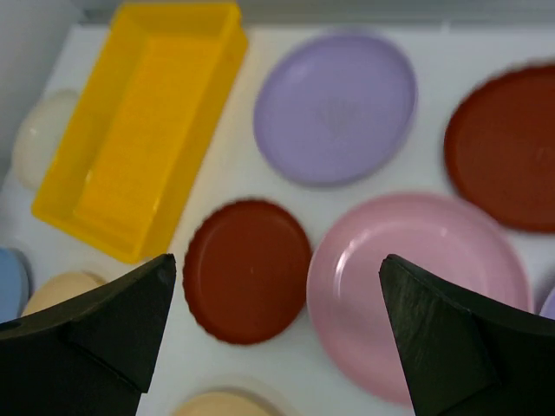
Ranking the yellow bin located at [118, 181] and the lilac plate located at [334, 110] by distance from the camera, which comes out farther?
I think the yellow bin.
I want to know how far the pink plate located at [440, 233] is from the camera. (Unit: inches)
13.5 inches, roughly.
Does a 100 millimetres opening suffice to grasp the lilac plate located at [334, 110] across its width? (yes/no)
no
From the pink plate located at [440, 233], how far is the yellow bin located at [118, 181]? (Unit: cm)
Roughly 47.2 centimetres in a straight line.
